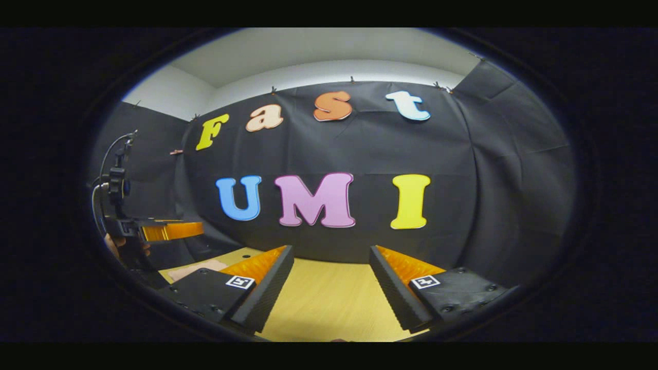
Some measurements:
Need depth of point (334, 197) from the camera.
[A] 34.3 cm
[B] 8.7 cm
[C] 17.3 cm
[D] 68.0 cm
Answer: [D] 68.0 cm
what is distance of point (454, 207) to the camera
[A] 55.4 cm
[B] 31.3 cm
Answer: [A] 55.4 cm
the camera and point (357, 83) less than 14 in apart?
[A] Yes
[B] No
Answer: [B] No
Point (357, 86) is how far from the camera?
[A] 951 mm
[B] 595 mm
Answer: [B] 595 mm
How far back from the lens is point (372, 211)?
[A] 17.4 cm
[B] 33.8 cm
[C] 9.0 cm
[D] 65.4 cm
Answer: [D] 65.4 cm
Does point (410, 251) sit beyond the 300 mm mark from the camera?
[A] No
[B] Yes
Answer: [B] Yes
